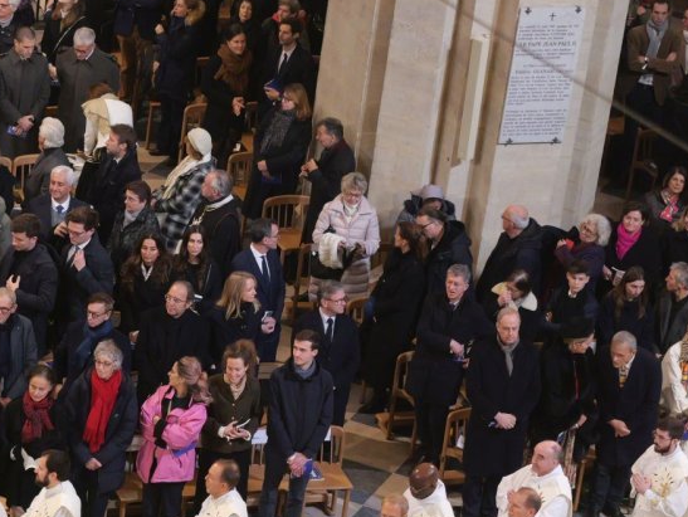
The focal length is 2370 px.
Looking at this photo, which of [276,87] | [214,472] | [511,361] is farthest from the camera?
[276,87]

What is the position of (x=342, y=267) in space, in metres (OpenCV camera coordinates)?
(-0.01, 0.06, 16.67)

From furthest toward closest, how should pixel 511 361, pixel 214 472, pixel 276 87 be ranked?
pixel 276 87 → pixel 511 361 → pixel 214 472

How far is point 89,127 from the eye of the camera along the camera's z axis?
17.5 m

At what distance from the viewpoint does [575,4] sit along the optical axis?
1690 cm

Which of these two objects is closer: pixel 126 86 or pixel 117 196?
pixel 117 196

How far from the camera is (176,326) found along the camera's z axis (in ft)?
49.1

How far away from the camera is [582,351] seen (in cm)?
1532

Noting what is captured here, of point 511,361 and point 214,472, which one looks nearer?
point 214,472

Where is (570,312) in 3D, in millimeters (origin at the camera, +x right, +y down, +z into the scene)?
(1487, 356, 15576)

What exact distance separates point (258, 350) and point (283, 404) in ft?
4.71

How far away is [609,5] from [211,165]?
316cm

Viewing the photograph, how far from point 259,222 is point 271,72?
3285 mm

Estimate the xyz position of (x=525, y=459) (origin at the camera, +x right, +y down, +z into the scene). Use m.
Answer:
(1.21, 1.34, 15.74)

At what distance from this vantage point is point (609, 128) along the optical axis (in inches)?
796

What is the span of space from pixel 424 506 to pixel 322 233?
3.74 metres

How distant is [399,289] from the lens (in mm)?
16342

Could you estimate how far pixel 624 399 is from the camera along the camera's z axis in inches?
601

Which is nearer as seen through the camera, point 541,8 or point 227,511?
point 227,511

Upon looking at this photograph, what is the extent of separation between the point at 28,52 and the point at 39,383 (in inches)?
179

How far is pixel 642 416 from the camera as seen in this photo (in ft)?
50.3

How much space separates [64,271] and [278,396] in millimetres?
1832

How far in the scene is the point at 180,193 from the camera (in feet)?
53.5
